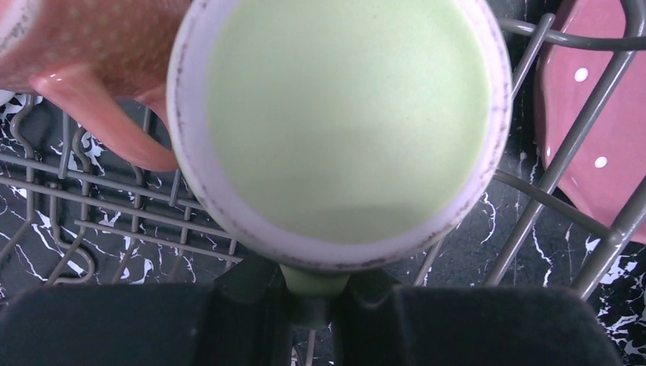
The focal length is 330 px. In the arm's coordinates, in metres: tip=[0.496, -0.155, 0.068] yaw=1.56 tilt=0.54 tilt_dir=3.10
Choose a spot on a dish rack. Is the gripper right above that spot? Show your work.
Dish rack: at (55, 186)
Going straight down, the gripper lands at: (311, 225)
Error right in the picture ≈ -0.143 m
Error up in the picture ≈ 0.006 m
Picture right, in the arm's axes = (cos(yaw), sin(yaw)) = (cos(1.56), sin(1.56)) = (0.011, 1.000)
Picture up, in the arm's axes = (-sin(yaw), cos(yaw)) = (-1.000, 0.011)
Move = error right × picture right + error up × picture up = -0.143 × (0.011, 1.000) + 0.006 × (-1.000, 0.011) = (-0.008, -0.143) m
New position = tip + move = (0.496, -0.155) + (-0.008, -0.143) = (0.488, -0.298) m
Distance to move = √((-0.008)² + (-0.143)²) = 0.143 m
Lined up (within 0.02 m)? 0.143 ≥ 0.02, so no
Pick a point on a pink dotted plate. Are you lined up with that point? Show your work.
Pink dotted plate: at (606, 171)
Going straight down, the gripper lands at: (311, 225)
Error right in the picture ≈ 0.162 m
Error up in the picture ≈ 0.015 m
Picture right, in the arm's axes = (cos(yaw), sin(yaw)) = (cos(1.56), sin(1.56)) = (0.011, 1.000)
Picture up, in the arm's axes = (-sin(yaw), cos(yaw)) = (-1.000, 0.011)
Move = error right × picture right + error up × picture up = 0.162 × (0.011, 1.000) + 0.015 × (-1.000, 0.011) = (-0.013, 0.162) m
New position = tip + move = (0.496, -0.155) + (-0.013, 0.162) = (0.483, 0.007) m
Distance to move = √((-0.013)² + 0.162²) = 0.163 m
Lined up (within 0.02 m)? 0.163 ≥ 0.02, so no
